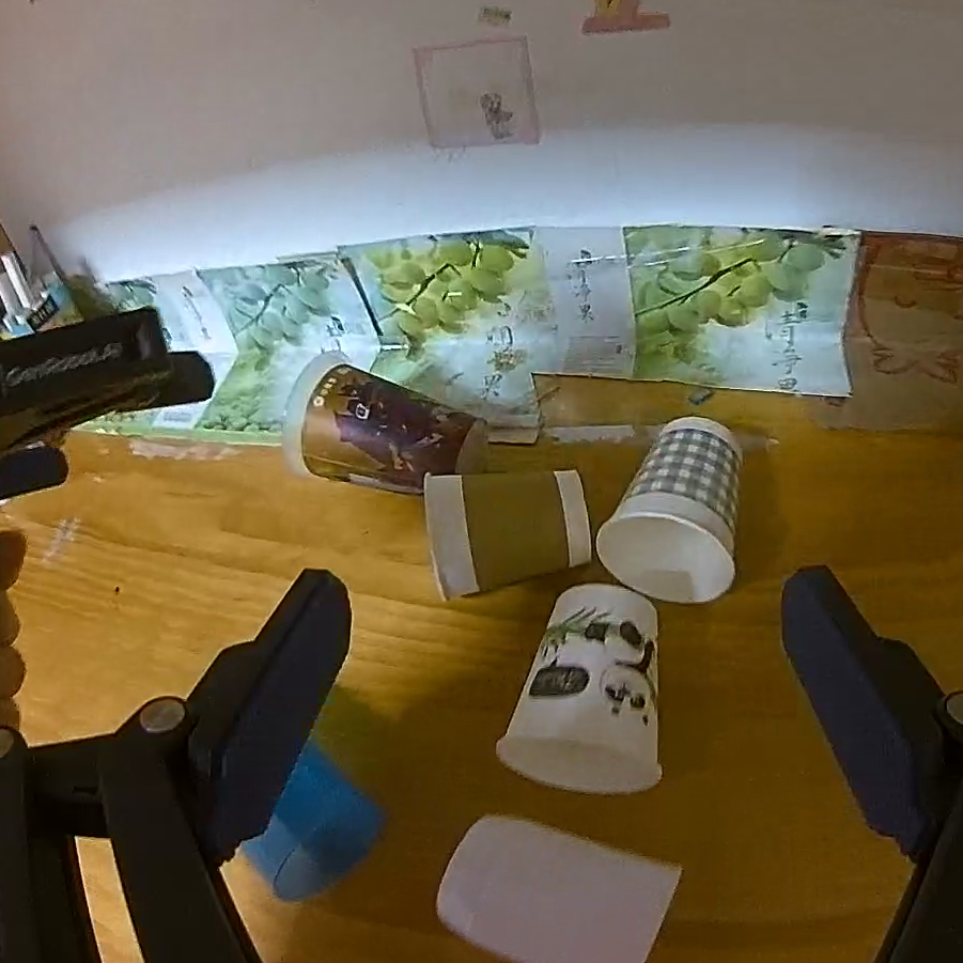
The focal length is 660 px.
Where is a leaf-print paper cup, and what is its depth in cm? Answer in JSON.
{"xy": [353, 428], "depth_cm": 37.7}
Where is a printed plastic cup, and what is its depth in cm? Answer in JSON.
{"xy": [667, 539], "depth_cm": 31.7}
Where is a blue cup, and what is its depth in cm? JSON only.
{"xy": [323, 828], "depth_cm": 22.8}
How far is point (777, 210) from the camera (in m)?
0.391
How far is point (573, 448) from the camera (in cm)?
43.0
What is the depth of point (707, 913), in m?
0.224
